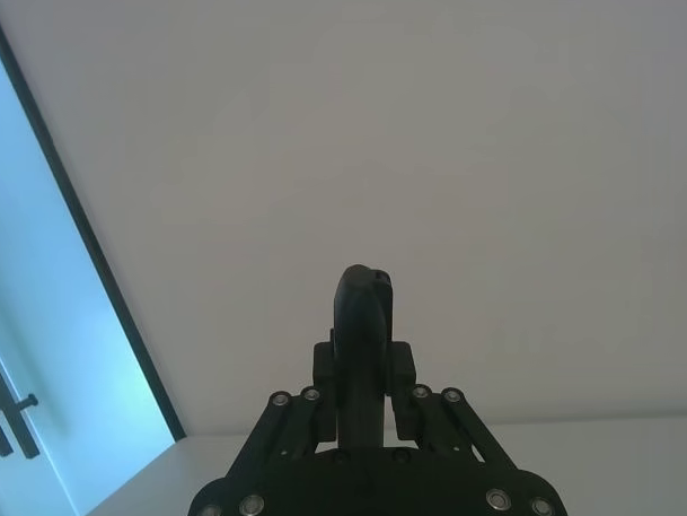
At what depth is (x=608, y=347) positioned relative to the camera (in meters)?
0.513

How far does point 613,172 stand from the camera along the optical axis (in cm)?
46.0

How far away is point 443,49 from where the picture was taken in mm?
497

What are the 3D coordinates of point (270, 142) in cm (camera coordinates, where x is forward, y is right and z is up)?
(63.3, -10.5, 16.4)

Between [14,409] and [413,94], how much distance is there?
140.3cm

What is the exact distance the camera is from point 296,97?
594mm

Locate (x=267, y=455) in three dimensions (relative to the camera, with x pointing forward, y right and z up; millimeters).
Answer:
(124, -21, -56)

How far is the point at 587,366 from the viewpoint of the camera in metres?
0.530

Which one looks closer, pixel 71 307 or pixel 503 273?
pixel 503 273

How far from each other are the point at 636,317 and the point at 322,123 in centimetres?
44.4

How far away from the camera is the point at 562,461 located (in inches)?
18.36

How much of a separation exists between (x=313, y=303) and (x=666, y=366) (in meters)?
0.457

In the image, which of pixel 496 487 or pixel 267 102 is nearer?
pixel 496 487

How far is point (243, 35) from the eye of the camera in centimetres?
59.8

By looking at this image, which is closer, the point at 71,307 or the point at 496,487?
the point at 496,487

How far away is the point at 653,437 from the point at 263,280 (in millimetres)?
546

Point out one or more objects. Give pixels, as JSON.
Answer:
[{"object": "glass door", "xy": [49, 364]}]

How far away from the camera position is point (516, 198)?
51.1 centimetres
